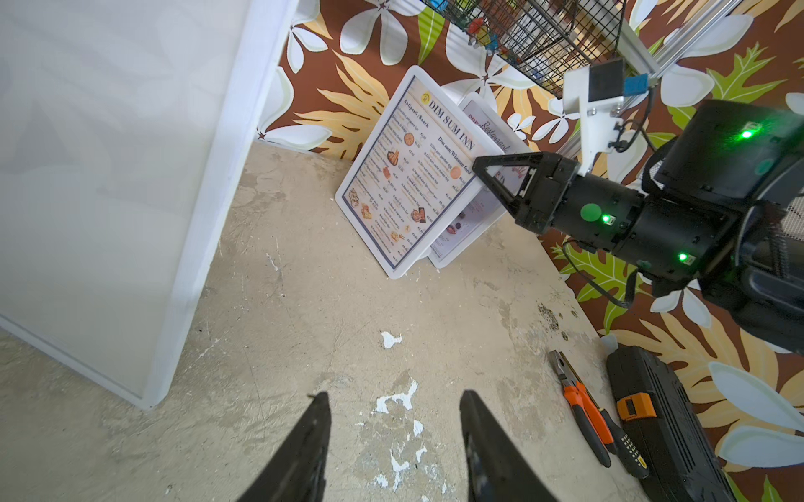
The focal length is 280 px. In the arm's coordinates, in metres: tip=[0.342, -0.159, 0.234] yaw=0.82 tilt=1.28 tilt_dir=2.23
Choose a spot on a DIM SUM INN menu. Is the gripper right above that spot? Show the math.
DIM SUM INN menu: pixel (408, 187)
Where the gripper would land: (273, 484)
Error right in the picture ≈ 0.067 m
Error up in the picture ≈ 0.294 m
Picture right, in the arm's axes = (cos(yaw), sin(yaw)) = (cos(0.82), sin(0.82)) = (0.682, 0.731)
Picture up, in the arm's axes = (-sin(yaw), cos(yaw)) = (-0.731, 0.682)
Move = error right · picture right + error up · picture up = 0.067 · (0.682, 0.731) + 0.294 · (-0.731, 0.682) = (-0.169, 0.249) m
Goal = tip + move = (0.342, -0.159) + (-0.169, 0.249) = (0.173, 0.090) m
Distance to move = √((-0.169)² + 0.249²) = 0.301 m
Lined up (within 0.02 m)? 0.301 ≥ 0.02, so no
